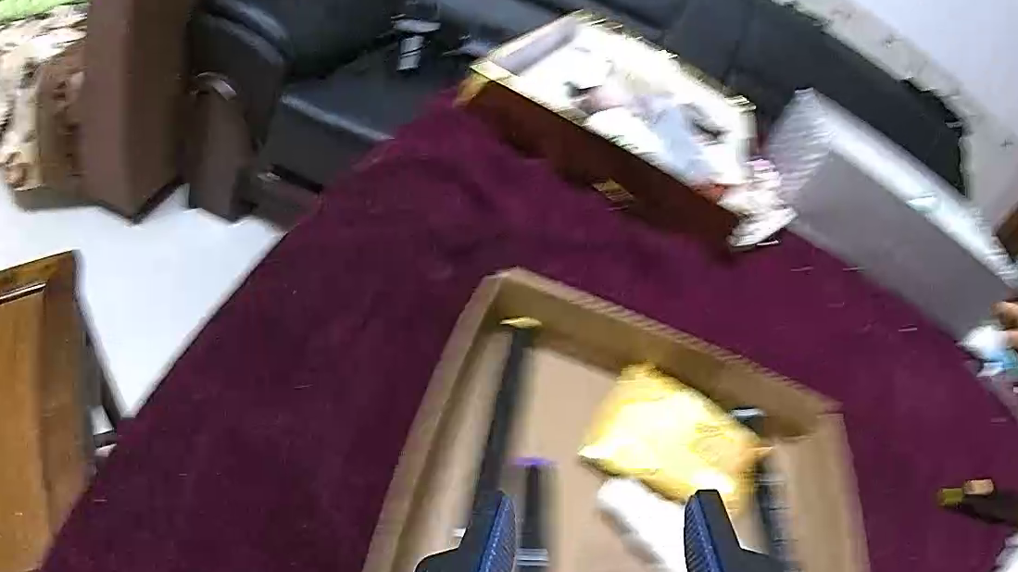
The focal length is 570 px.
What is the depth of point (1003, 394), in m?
0.540
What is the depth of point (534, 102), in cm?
37.0
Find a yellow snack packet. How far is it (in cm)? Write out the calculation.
Location: (655, 430)
Edge pixels: (600, 405), (748, 476)
Apparent span = sqrt((748 - 600)^2 + (476 - 405)^2) = 164 px
Real span ≈ 8.0 cm
Distance = focal length * real span / apparent span = 570 * 8.0 / 164 = 27.8 cm
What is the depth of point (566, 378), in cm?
28.7
